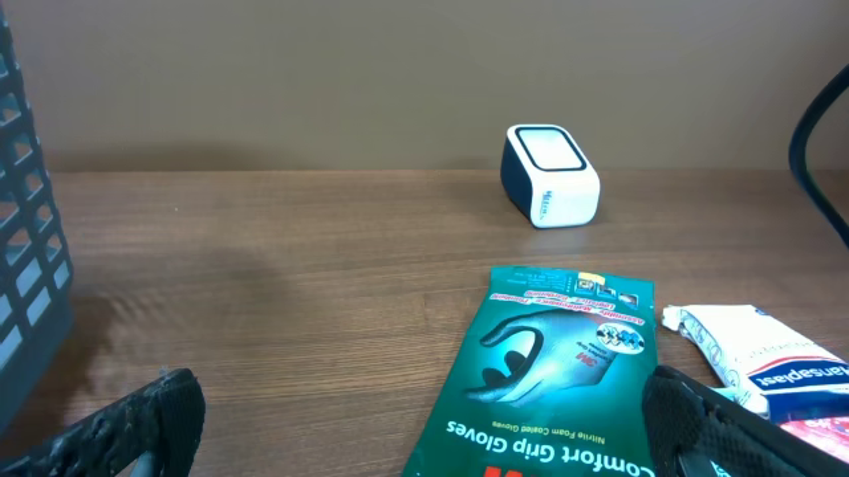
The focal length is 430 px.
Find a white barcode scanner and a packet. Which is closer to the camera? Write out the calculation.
White barcode scanner: at (549, 178), depth ≈ 47.9 cm
Packet: at (537, 412), depth ≈ 25.8 cm
Depths: 25.8 < 47.9
Closer to the camera: packet
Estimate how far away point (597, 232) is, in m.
0.504
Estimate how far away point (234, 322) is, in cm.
33.6
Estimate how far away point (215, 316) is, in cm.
34.2
